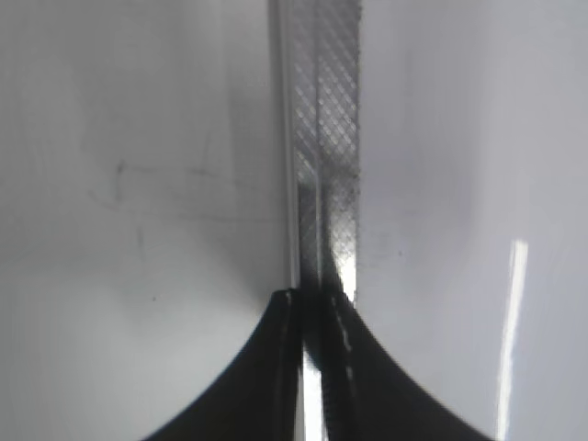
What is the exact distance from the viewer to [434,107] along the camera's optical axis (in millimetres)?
113

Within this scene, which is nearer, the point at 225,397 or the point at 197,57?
the point at 225,397

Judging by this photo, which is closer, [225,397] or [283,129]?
[225,397]

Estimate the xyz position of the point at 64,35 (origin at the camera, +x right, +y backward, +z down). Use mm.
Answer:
(-50, -100, -37)

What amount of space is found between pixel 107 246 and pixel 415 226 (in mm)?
80

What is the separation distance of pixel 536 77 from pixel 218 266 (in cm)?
9.5

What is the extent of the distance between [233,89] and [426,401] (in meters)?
0.076

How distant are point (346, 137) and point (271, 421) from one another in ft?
0.210

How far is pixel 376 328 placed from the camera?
12.9 centimetres

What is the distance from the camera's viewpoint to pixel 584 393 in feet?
0.487

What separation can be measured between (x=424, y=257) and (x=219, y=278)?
0.056 meters

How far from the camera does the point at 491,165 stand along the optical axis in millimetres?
120

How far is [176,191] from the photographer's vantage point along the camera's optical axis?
0.113m

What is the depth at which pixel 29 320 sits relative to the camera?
0.385 feet

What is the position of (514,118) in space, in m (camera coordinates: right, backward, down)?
(0.057, -0.117, -0.022)

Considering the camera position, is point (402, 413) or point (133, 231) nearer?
point (402, 413)

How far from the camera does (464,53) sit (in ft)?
0.361

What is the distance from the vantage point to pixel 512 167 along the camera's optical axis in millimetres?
121

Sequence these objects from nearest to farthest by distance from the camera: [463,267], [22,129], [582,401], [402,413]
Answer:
[402,413]
[22,129]
[463,267]
[582,401]

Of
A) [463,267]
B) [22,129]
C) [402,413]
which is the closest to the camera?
[402,413]

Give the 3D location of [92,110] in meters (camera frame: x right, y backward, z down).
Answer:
(-0.046, -0.105, -0.022)

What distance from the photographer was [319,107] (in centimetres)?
10.3
